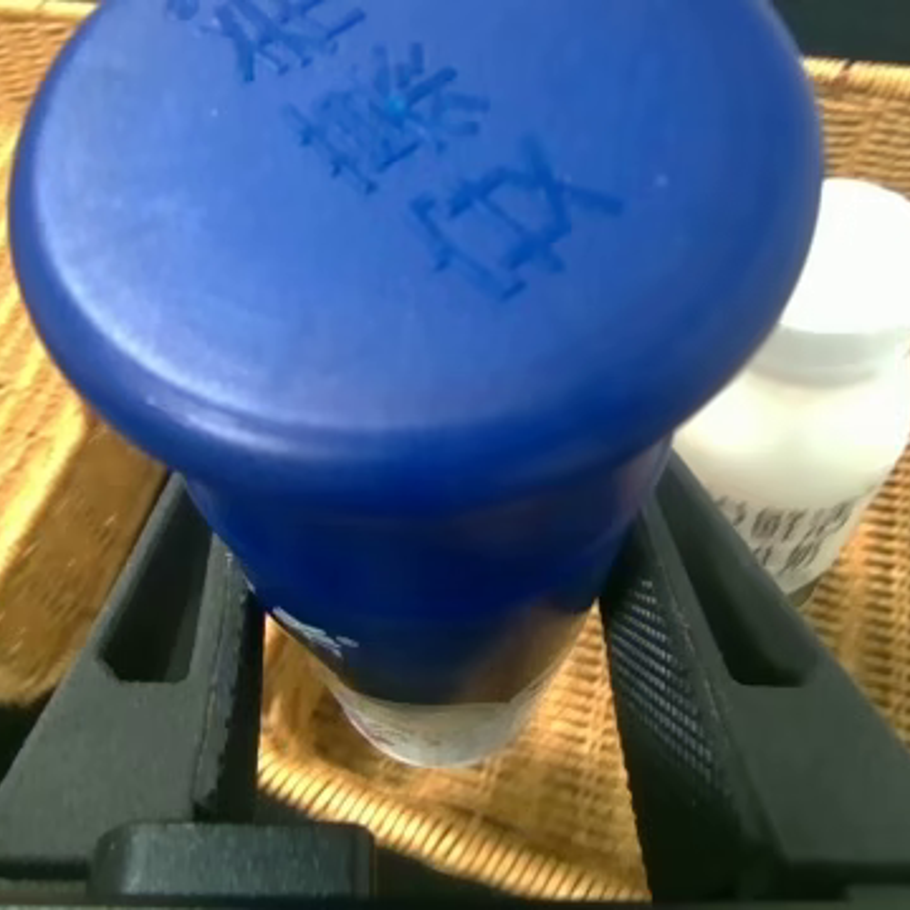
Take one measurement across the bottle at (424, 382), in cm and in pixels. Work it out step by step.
Real span ~ 3.8 cm
Endpoints: (72, 382), (724, 382)
Apparent span = 724 - 72 = 652 px
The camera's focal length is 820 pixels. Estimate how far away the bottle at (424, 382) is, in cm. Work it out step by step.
Distance from the camera = focal length * real span / apparent span = 820 * 3.8 / 652 = 4.8 cm
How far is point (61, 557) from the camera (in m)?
0.28
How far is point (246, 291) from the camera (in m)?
0.05
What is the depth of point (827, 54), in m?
0.39
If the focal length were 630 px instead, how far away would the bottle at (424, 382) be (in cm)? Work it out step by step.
Distance from the camera = focal length * real span / apparent span = 630 * 3.8 / 652 = 3.7 cm
